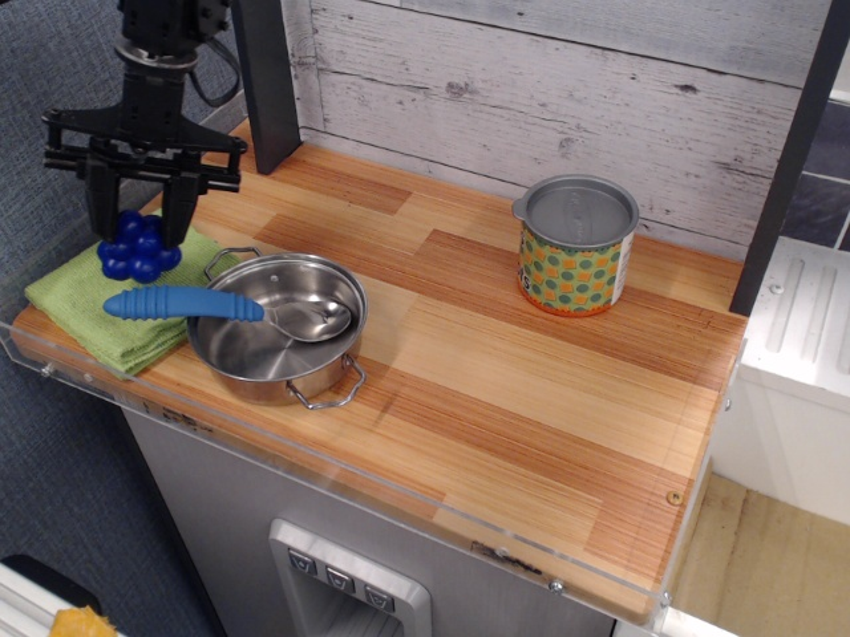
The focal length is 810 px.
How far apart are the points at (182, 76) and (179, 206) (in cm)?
7.3
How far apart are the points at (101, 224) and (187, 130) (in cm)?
7.0
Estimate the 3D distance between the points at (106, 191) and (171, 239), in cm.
4.5
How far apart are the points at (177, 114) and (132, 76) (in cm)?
2.8
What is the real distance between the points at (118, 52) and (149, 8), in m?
0.027
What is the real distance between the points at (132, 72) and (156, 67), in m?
0.016
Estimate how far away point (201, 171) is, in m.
0.437
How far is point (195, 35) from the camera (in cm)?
39.5
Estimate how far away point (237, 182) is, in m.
0.453
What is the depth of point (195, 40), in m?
0.398
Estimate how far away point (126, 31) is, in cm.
38.8
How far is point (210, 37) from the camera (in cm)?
40.6
